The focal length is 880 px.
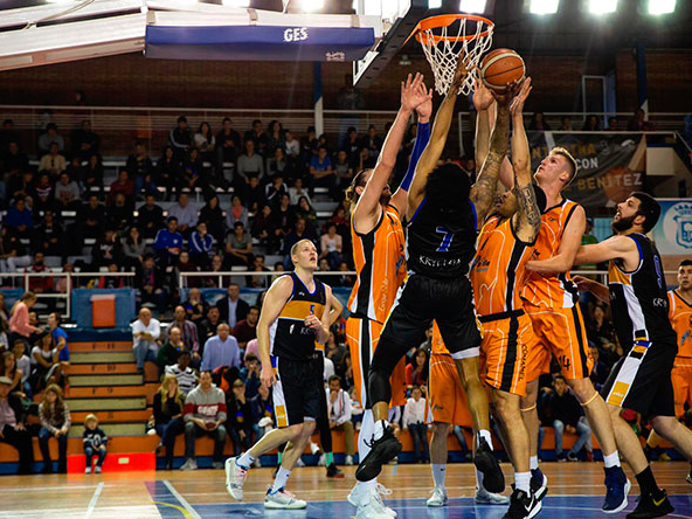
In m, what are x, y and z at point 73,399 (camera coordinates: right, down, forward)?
(-4.71, 2.41, 15.18)

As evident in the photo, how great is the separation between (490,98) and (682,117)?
2146 cm

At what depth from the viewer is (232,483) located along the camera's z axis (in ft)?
25.8

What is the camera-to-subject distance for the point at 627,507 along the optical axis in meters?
7.12

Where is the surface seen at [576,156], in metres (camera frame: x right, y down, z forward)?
(5.49, -2.46, 21.11)

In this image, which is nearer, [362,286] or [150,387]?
[362,286]

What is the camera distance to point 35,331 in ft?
49.5

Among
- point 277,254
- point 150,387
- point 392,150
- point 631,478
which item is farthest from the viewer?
point 277,254

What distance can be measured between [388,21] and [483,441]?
6.07 metres

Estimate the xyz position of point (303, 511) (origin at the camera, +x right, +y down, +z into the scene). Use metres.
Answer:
(-0.35, 2.08, 7.28)

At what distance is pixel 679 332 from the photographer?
9773mm

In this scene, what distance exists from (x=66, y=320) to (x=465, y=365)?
1241 cm

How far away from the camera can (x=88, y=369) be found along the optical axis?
52.1 feet

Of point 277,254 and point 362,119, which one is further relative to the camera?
point 362,119

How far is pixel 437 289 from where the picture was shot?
592cm

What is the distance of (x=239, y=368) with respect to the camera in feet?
48.0

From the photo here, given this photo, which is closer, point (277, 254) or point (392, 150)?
point (392, 150)

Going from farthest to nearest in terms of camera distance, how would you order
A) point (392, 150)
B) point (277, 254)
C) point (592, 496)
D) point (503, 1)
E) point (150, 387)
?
point (503, 1)
point (277, 254)
point (150, 387)
point (592, 496)
point (392, 150)

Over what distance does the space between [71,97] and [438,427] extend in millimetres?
19735

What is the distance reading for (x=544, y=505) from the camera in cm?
734

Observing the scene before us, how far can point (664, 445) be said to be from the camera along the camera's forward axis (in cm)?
1430

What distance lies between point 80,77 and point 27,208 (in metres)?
6.92

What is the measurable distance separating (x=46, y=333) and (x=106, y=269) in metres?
2.69
